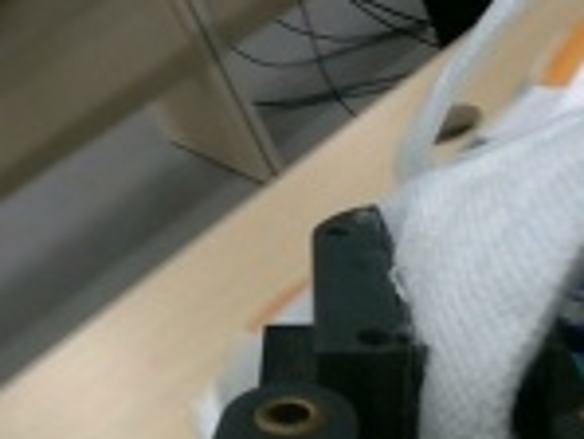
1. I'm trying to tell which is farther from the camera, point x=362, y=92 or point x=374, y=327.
point x=362, y=92
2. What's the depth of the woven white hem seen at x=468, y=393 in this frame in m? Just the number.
0.079
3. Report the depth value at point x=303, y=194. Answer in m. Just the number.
0.599
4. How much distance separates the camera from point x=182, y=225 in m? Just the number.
2.159
